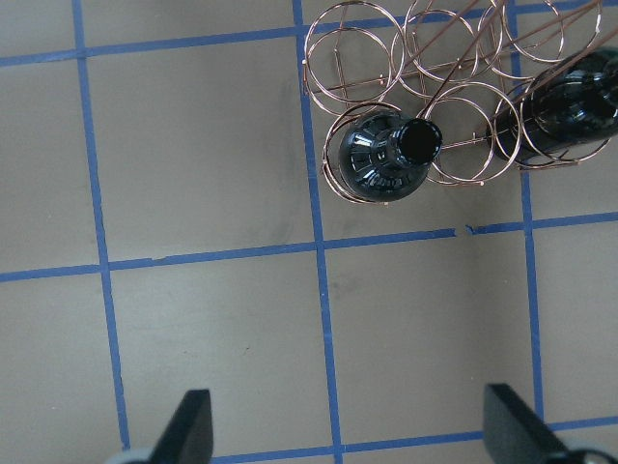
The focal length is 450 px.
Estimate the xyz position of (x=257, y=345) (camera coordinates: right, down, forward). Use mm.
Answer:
(-66, 134, 514)

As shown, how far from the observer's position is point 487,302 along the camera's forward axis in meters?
0.513

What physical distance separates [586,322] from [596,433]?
135mm

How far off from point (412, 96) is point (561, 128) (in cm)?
17.9

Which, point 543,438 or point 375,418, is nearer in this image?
point 543,438

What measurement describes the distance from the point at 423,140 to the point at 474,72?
0.284 meters

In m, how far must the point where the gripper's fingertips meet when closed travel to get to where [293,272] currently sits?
0.352

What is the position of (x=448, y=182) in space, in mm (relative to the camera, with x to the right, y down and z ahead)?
(144, -51, 480)

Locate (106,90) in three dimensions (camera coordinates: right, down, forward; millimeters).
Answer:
(-232, -155, 496)

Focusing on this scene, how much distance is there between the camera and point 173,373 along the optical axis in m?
0.515

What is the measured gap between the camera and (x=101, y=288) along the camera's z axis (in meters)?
0.509

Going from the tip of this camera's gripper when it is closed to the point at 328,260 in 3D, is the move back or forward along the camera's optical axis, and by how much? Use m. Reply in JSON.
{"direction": "forward", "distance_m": 0.350}

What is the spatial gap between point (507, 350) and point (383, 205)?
22.2 centimetres

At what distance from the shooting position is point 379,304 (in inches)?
20.18

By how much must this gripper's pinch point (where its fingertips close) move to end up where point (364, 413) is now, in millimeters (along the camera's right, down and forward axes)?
(47, 154, 360)

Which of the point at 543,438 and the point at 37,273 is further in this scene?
the point at 37,273

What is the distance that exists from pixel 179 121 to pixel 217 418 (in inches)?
13.50

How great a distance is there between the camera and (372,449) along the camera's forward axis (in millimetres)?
522

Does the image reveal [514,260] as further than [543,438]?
Yes

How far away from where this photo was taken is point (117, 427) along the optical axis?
0.519 m

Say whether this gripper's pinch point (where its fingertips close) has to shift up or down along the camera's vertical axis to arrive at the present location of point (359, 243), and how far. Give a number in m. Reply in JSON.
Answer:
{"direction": "up", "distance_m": 0.045}

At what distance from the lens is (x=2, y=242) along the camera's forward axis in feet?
1.656

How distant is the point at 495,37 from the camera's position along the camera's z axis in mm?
496

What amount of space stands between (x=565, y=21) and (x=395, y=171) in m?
0.347

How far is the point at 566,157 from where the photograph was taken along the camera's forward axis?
0.504 meters
